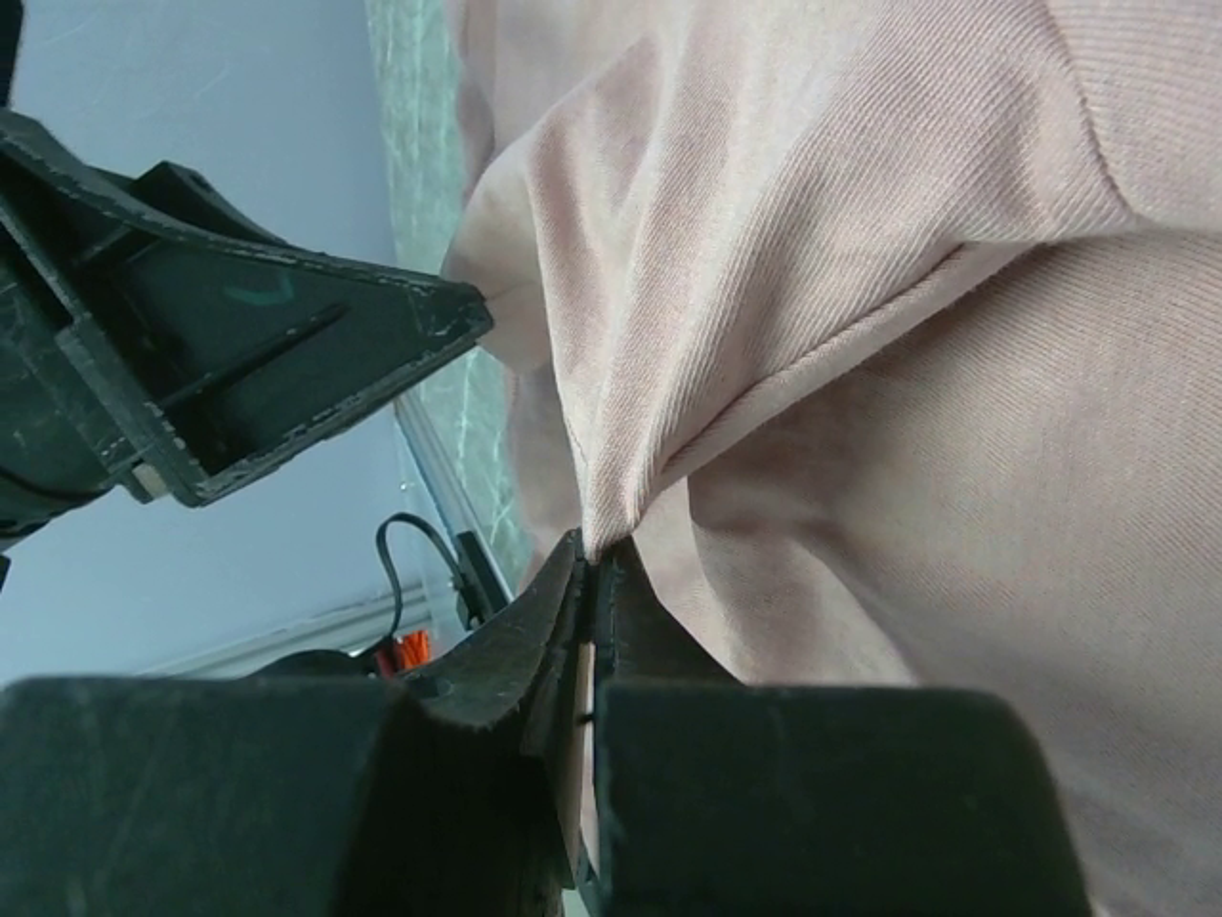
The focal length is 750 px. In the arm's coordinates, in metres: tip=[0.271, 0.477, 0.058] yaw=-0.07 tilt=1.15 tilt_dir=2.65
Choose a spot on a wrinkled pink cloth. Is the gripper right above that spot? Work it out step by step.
Wrinkled pink cloth: at (850, 277)
Spot straight below the gripper: (717, 515)
Gap right in the picture ≈ 0.039 m
Gap up in the picture ≈ 0.061 m
Picture right, in the arm's axes = (cos(yaw), sin(yaw)) = (cos(-0.07), sin(-0.07)) = (0.998, -0.070)
Picture up, in the arm's axes = (-sin(yaw), cos(yaw)) = (0.070, 0.998)
Move = gap right × picture right + gap up × picture up = 0.039 × (0.998, -0.070) + 0.061 × (0.070, 0.998) = (0.043, 0.058) m
Goal = tip + move = (0.271, 0.477) + (0.043, 0.058) = (0.314, 0.535) m
Distance to move = √(0.043² + 0.058²) = 0.072 m
Lined up (within 0.02 m)? 0.072 ≥ 0.02, so no
